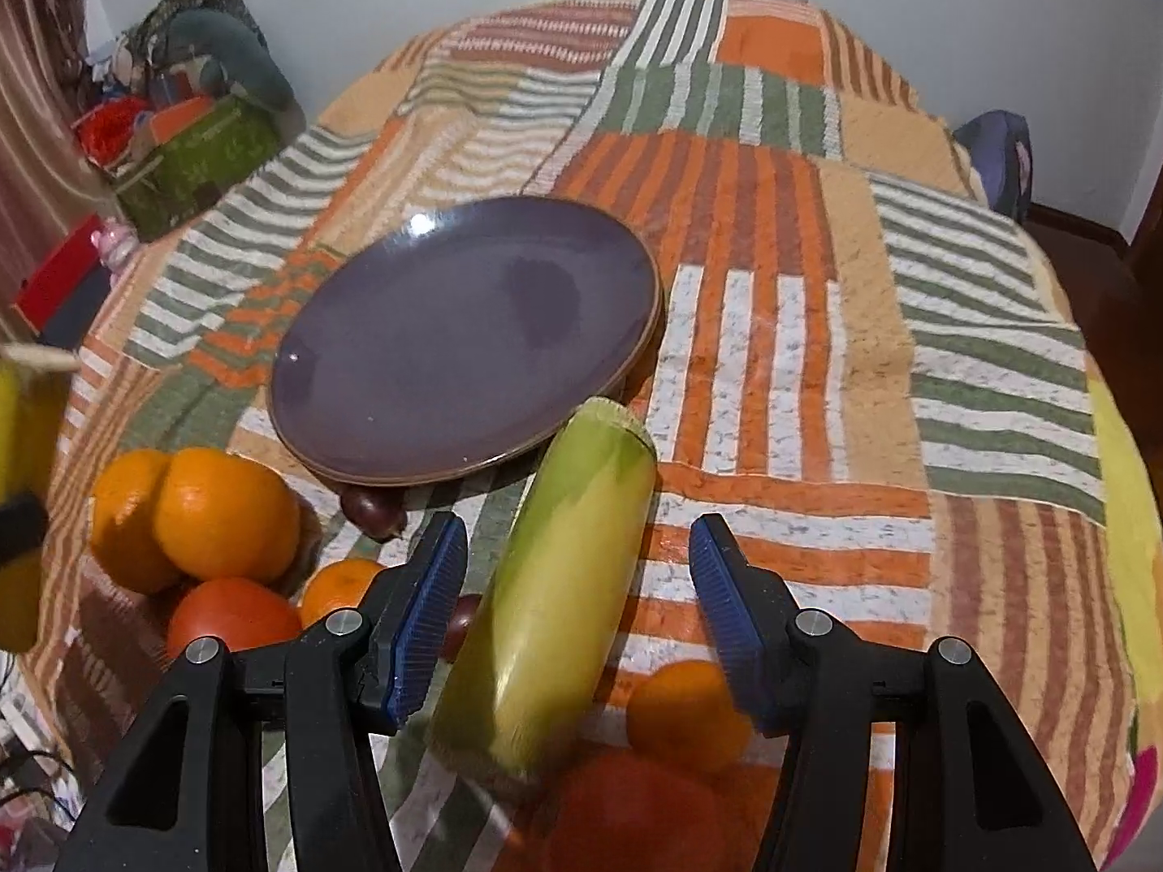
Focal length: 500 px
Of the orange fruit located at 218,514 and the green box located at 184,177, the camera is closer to the orange fruit.
